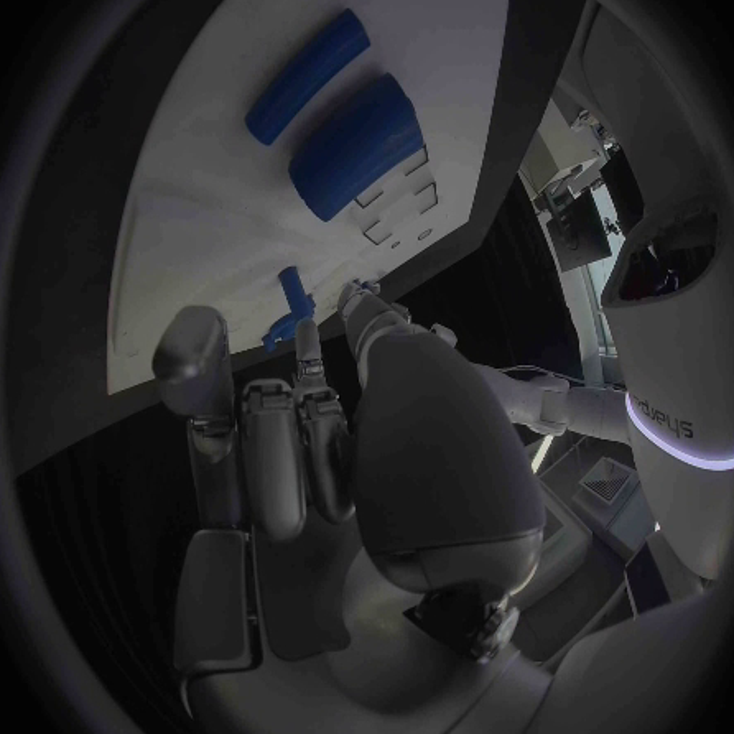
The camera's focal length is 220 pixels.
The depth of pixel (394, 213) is 17 cm.
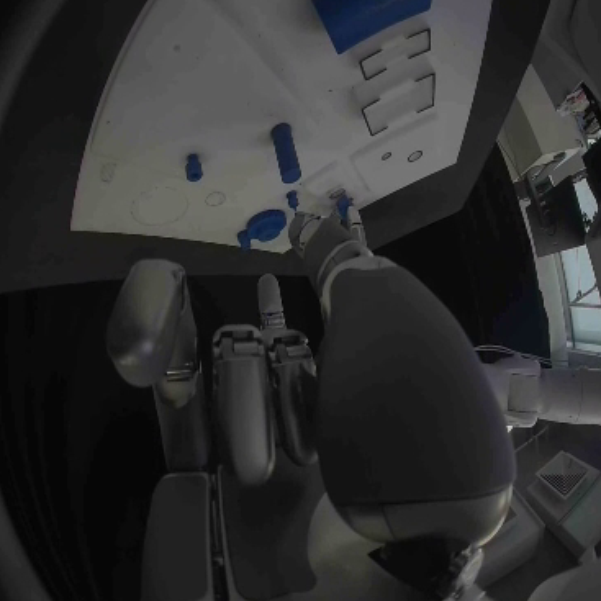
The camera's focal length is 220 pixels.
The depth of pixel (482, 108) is 18 cm.
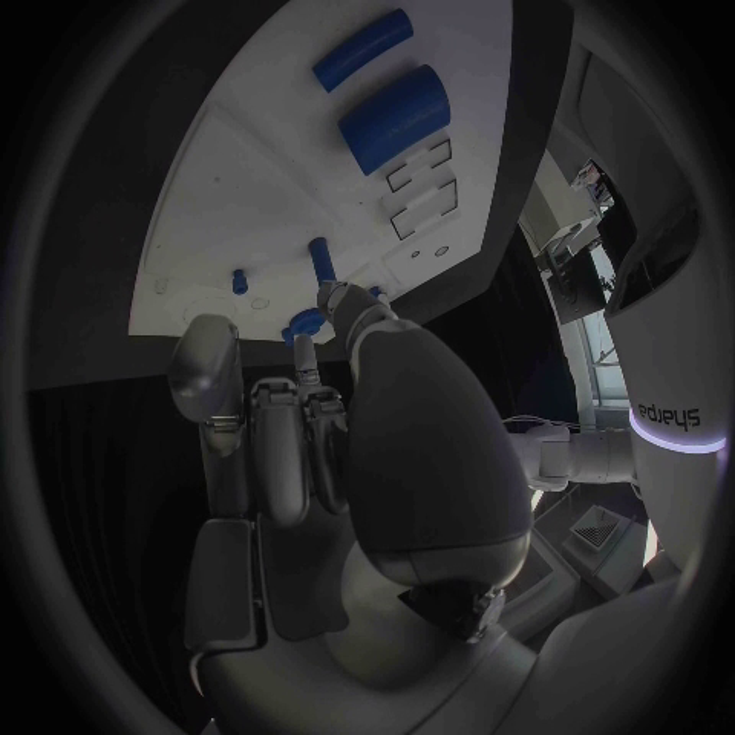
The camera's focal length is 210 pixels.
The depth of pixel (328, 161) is 12 cm.
